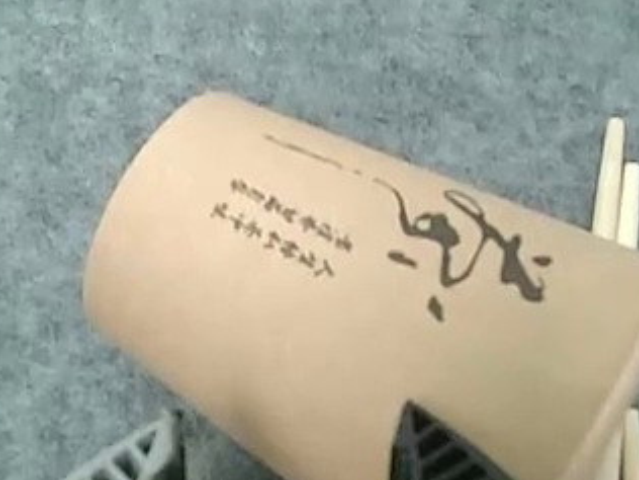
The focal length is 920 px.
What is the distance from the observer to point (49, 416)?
7.52 inches

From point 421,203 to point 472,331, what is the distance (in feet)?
0.079

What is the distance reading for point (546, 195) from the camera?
0.233 m

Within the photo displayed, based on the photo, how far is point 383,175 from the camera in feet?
0.509

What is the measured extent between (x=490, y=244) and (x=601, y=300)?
1.8cm

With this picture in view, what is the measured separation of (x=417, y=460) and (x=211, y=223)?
0.059 meters

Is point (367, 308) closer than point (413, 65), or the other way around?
point (367, 308)

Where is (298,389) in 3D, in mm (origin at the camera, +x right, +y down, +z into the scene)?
(-3, 24, 144)

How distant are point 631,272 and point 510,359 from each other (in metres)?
0.023

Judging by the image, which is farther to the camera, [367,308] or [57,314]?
[57,314]

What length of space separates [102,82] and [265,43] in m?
0.044

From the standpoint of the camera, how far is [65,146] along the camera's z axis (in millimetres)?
222

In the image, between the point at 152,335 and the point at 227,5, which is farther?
the point at 227,5

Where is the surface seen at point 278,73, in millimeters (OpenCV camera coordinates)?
(-11, -42, 238)

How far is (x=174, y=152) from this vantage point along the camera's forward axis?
0.159 m

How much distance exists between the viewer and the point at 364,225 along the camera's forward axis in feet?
0.479

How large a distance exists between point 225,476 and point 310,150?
7.3 cm

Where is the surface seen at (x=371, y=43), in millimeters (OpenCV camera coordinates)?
(13, -52, 246)

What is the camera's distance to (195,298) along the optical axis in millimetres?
151

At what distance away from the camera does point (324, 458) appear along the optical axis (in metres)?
0.144

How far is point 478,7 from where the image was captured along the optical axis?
25.6 centimetres
